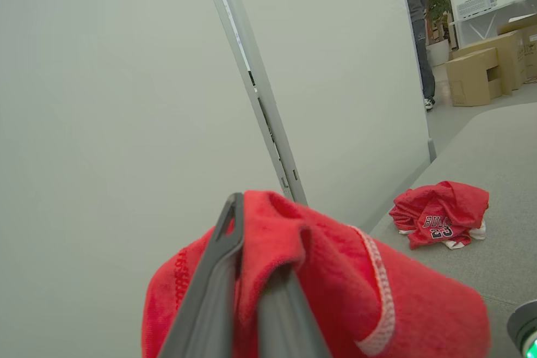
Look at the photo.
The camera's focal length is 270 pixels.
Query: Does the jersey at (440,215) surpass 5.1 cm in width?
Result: Yes
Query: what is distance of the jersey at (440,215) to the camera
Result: 52 cm or so.
